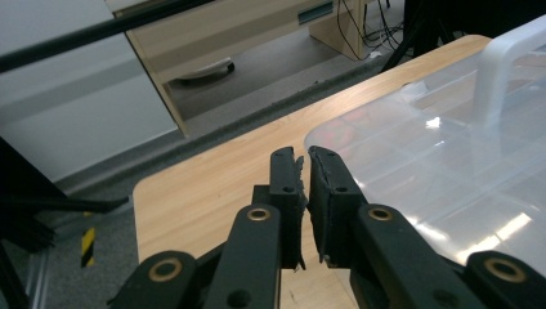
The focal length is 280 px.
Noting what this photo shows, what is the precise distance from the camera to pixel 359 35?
1.681 meters

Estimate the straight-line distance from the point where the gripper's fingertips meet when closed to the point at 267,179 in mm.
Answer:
333

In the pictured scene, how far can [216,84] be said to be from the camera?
1.903 metres

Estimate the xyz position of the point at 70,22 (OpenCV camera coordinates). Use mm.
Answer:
(-766, -495, 1043)

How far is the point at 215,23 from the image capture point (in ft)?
4.303

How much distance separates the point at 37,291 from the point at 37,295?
0.056 feet

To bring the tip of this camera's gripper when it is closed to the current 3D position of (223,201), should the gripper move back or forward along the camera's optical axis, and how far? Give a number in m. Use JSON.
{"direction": "forward", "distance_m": 0.318}

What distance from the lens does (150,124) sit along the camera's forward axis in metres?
1.424

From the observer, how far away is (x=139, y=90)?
1.306 m

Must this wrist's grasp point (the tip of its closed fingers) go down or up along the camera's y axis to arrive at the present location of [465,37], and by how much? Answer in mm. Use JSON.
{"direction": "up", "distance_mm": 270}

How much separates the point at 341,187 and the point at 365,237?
17 mm

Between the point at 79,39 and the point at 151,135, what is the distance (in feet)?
2.222

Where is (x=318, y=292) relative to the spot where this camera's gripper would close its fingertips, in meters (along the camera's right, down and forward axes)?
(0.042, 0.150, 0.202)

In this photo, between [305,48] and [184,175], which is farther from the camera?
[305,48]

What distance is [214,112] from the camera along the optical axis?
5.494 ft

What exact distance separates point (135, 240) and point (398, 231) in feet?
4.157

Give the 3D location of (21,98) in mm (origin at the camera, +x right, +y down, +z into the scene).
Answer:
(-1021, -224, 1122)

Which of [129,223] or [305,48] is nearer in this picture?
[129,223]

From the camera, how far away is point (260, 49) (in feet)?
7.022

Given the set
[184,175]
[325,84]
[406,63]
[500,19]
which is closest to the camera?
[184,175]

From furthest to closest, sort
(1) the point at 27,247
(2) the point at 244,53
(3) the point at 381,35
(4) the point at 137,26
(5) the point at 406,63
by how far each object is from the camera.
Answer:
1. (2) the point at 244,53
2. (3) the point at 381,35
3. (1) the point at 27,247
4. (4) the point at 137,26
5. (5) the point at 406,63

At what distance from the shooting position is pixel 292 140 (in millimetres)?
497

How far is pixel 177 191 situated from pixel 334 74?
1.473 metres

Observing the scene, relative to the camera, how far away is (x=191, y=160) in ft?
1.674

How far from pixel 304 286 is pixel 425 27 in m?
1.223

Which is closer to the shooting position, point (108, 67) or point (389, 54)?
point (108, 67)

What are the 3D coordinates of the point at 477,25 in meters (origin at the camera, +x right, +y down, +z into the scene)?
(0.757, -0.479, 1.030)
